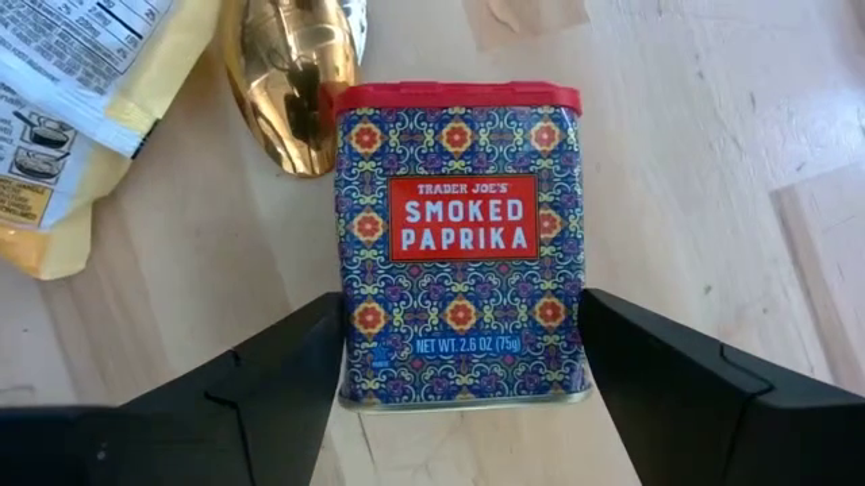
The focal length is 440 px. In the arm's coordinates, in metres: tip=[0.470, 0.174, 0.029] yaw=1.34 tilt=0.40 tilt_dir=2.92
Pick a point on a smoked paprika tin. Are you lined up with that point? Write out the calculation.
Smoked paprika tin: pixel (460, 257)
Spot straight below the gripper: (473, 315)
Offset right in the picture ≈ -0.004 m
Offset up in the picture ≈ 0.014 m
Picture right, in the arm's axes = (cos(yaw), sin(yaw)) = (cos(1.34), sin(1.34)) = (0.229, 0.973)
Picture up, in the arm's axes = (-sin(yaw), cos(yaw)) = (-0.973, 0.229)
Move = offset right × picture right + offset up × picture up = -0.004 × (0.229, 0.973) + 0.014 × (-0.973, 0.229) = (-0.015, -0.001) m
Target = tip + move = (0.470, 0.174) + (-0.015, -0.001) = (0.455, 0.173) m
Length of the move = √((-0.015)² + (-0.001)²) = 0.015 m
Lined up (within 0.02 m)? 0.015 < 0.02, so yes
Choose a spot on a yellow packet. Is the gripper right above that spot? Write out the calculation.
Yellow packet: pixel (54, 122)
Spot straight below the gripper: (473, 315)
Offset right in the picture ≈ -0.107 m
Offset up in the picture ≈ 0.049 m
Picture right, in the arm's axes = (cos(yaw), sin(yaw)) = (cos(1.34), sin(1.34)) = (0.229, 0.973)
Picture up, in the arm's axes = (-sin(yaw), cos(yaw)) = (-0.973, 0.229)
Move = offset right × picture right + offset up × picture up = -0.107 × (0.229, 0.973) + 0.049 × (-0.973, 0.229) = (-0.072, -0.093) m
Target = tip + move = (0.470, 0.174) + (-0.072, -0.093) = (0.398, 0.081) m
Length of the move = √((-0.072)² + (-0.093)²) = 0.118 m
Lined up (within 0.02 m)? 0.118 ≥ 0.02, so no
